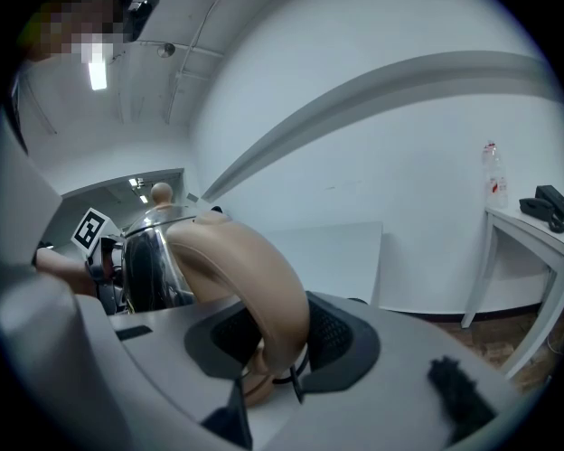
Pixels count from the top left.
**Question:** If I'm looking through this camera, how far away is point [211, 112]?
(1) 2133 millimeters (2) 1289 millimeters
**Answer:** 2

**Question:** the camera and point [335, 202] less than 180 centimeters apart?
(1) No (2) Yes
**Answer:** 2

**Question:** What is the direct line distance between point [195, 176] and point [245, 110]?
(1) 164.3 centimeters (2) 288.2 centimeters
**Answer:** 1

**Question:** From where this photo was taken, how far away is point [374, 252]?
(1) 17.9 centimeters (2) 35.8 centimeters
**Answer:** 2

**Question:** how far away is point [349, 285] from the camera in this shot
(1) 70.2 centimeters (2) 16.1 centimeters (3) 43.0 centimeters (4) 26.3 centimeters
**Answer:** 4

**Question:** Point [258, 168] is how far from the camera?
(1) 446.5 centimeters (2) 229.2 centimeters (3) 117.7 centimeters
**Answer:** 3

